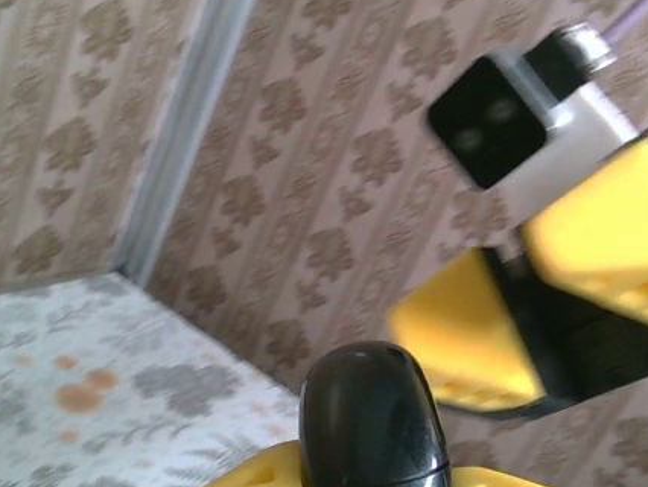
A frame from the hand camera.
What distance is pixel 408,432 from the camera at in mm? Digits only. 74
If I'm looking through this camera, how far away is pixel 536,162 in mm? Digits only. 220
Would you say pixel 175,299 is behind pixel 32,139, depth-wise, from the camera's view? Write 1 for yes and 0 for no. 1
